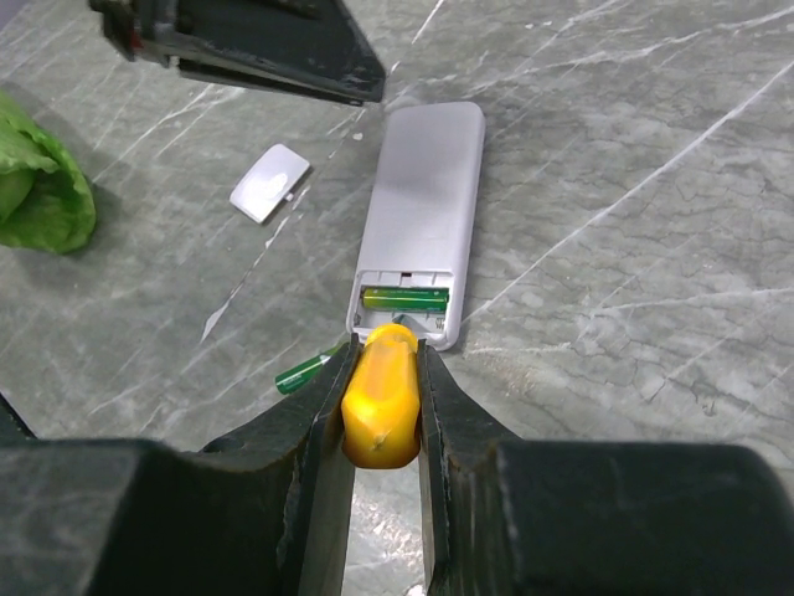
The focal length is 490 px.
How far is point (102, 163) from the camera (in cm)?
37.5
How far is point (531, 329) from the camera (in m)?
0.219
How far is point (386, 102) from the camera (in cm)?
30.3
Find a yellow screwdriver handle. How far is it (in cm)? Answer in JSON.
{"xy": [381, 396], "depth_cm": 10.4}
